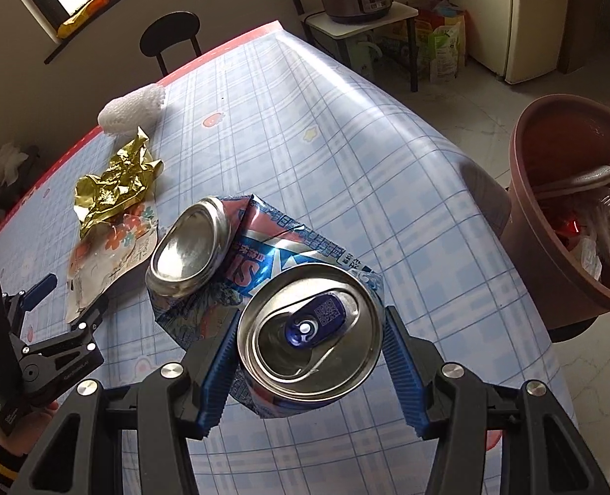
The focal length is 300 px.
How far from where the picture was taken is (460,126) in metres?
1.066

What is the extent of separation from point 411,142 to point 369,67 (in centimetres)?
127.5

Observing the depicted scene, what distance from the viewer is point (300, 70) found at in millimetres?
289

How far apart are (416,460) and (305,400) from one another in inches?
3.82

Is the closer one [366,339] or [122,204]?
[366,339]

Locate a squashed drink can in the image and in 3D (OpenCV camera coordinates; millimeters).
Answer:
(261,295), at (-15, 17, 102)

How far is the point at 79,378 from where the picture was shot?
172 mm

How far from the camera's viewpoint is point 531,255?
21.7cm

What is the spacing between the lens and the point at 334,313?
9.9 centimetres

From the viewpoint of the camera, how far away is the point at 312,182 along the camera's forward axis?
0.227 m

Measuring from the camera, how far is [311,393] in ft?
0.300

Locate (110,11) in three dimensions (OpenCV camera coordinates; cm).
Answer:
(-76.6, -90.5, 71.3)

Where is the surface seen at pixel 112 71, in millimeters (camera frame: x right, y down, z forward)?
(-826, -734, 929)

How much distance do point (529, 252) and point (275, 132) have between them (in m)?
0.266

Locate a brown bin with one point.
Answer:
(552, 222)

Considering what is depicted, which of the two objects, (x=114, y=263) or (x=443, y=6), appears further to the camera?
(x=443, y=6)

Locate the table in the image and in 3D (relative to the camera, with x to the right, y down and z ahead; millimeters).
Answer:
(336,164), at (23, -62, 217)

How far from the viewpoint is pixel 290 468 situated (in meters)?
0.151

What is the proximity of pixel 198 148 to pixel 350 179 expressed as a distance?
0.188m
